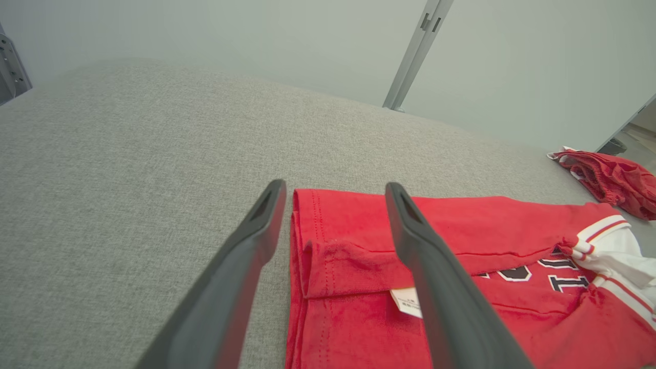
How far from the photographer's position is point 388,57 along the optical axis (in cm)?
65.7

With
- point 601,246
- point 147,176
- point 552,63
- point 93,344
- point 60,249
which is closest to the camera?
point 93,344

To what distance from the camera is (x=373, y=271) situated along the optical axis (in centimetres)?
16.3

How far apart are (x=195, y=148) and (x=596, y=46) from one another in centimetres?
110.6

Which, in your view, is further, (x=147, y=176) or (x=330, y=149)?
(x=330, y=149)

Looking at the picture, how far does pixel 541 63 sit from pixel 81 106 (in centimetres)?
104.4

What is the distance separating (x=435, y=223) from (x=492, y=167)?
211mm

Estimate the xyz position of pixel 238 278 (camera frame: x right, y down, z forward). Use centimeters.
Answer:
(-2.3, 2.7, 6.5)

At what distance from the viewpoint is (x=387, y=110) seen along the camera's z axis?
436 mm

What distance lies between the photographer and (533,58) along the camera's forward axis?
0.705m

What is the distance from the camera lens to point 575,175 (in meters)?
0.427

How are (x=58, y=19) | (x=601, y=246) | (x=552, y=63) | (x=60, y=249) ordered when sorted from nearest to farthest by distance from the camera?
(x=60, y=249)
(x=601, y=246)
(x=58, y=19)
(x=552, y=63)

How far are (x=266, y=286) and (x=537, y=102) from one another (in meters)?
1.030

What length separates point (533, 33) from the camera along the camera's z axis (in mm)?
661

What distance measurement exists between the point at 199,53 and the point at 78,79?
1.191 ft

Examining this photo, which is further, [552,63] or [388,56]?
[552,63]

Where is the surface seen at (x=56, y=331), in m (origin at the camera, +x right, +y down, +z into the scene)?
(-0.139, 0.080, 0.117)

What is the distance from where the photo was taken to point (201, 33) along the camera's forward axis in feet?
1.845

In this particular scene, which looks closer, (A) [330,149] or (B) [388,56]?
(A) [330,149]

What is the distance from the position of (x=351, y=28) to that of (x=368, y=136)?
0.415 metres

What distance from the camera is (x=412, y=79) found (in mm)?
706

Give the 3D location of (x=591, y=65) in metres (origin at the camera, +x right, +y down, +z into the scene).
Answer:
(0.830, -0.346, 0.741)

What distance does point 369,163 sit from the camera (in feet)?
0.912
